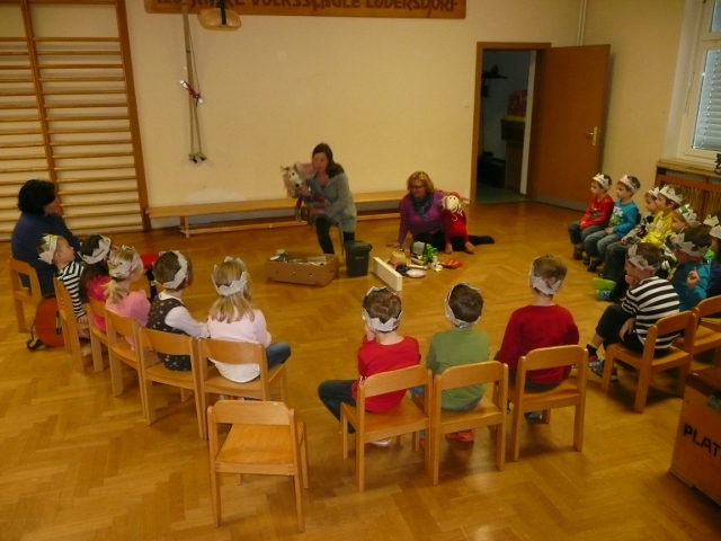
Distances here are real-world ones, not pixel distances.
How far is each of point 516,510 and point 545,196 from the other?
655 cm

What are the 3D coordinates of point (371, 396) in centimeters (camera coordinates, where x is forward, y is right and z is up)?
(245, 4, -53)

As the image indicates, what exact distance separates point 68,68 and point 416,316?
183 inches

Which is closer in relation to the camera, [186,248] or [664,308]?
[664,308]

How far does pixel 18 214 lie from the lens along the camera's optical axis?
258 inches

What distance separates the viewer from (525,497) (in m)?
2.52

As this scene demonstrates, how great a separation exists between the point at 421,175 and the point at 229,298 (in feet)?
11.0

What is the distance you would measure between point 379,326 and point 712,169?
16.9ft

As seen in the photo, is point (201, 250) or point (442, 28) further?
point (442, 28)

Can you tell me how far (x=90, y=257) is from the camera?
3.61m

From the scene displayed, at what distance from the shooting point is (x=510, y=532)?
7.63 ft

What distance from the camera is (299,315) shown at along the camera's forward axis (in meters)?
4.50

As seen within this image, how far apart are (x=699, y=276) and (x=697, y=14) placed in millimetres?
4373

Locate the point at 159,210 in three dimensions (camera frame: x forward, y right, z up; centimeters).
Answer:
(673, -231, 69)

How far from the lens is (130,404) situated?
3.28 meters

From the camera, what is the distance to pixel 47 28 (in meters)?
6.09

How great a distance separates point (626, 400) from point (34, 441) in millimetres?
3151

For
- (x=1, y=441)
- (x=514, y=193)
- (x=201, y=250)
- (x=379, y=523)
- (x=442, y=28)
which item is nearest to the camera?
(x=379, y=523)

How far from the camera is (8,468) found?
2744 millimetres

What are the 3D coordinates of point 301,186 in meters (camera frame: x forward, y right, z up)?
(5.50, -0.56, 0.79)

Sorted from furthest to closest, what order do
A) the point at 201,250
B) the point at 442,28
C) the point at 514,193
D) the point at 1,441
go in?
the point at 514,193 → the point at 442,28 → the point at 201,250 → the point at 1,441

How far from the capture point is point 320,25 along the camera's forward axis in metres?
6.96

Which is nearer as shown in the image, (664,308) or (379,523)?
(379,523)
